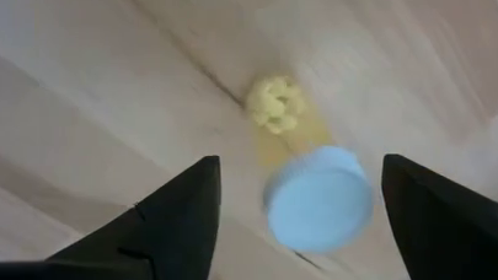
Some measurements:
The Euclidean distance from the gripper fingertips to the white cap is 1.7cm.
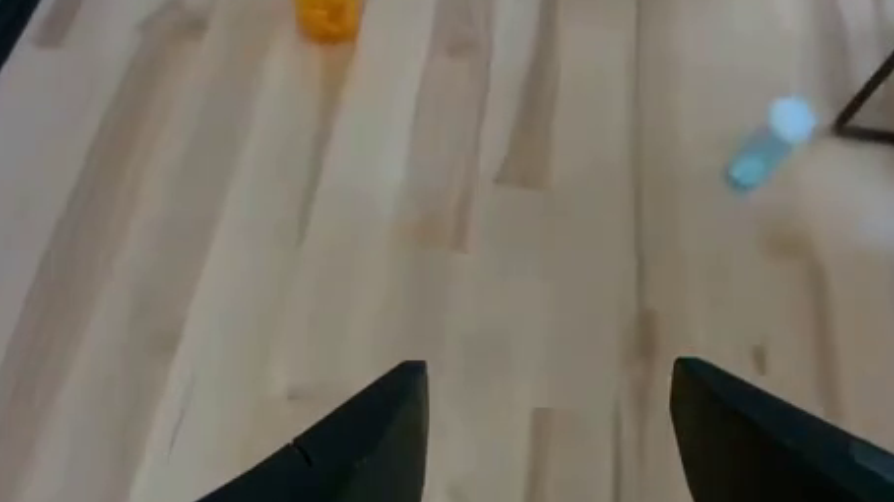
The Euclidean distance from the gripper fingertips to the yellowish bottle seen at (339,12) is 35.8cm.
